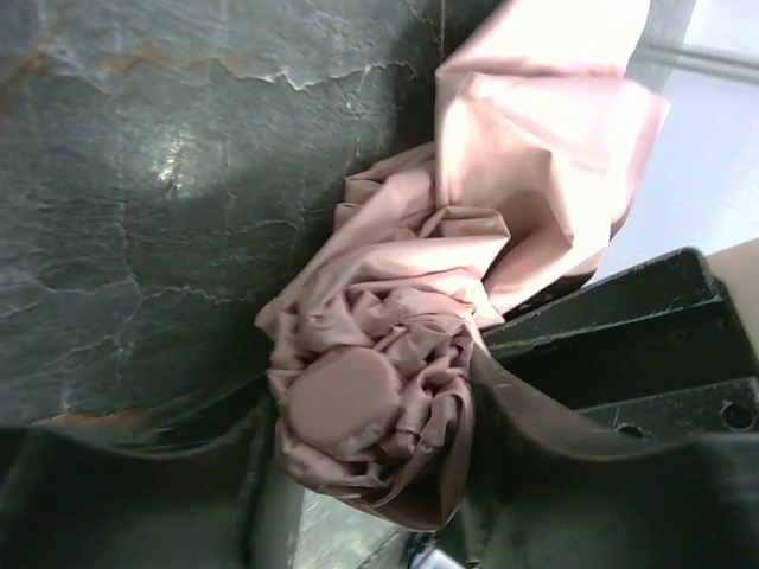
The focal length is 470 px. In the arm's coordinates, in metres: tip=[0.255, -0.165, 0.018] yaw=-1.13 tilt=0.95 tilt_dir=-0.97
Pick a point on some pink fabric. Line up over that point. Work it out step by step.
Pink fabric: at (457, 228)
Where the gripper would land: (335, 322)
Error right in the image ≈ 0.019 m
Error up in the image ≈ 0.041 m
Image right, in the arm's axes = (cos(yaw), sin(yaw)) = (cos(-1.13), sin(-1.13)) = (0.427, -0.904)
Image up, in the arm's axes = (-sin(yaw), cos(yaw)) = (0.904, 0.427)
Move = error right × image right + error up × image up = 0.019 × (0.427, -0.904) + 0.041 × (0.904, 0.427) = (0.045, 0.000) m
Goal = tip + move = (0.255, -0.165) + (0.045, 0.000) = (0.300, -0.165) m
Length of the move = √(0.045² + 0.000²) = 0.045 m
Already lined up (within 0.02 m)? 0.045 ≥ 0.02, so no
